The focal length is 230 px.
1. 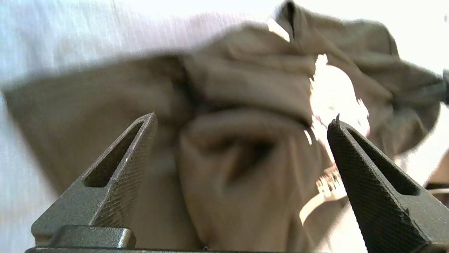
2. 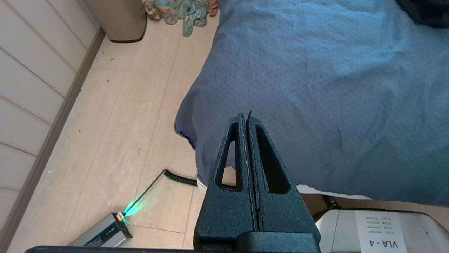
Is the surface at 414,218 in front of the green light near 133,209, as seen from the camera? yes
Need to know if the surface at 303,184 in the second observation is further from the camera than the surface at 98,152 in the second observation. no
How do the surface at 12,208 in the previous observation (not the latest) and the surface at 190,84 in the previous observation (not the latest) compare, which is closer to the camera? I'd say the surface at 12,208 in the previous observation (not the latest).
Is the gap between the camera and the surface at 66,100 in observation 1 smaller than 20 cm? yes
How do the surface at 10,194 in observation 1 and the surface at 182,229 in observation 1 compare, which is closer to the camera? That would be the surface at 10,194 in observation 1.
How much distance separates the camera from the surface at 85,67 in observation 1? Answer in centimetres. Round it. Roughly 15 cm from the viewpoint.
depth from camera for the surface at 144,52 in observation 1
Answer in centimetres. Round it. It's 18 cm away.
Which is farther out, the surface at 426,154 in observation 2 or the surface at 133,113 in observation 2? The farther one is the surface at 133,113 in observation 2.
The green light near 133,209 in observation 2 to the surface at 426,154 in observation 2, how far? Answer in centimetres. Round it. Just about 102 cm.
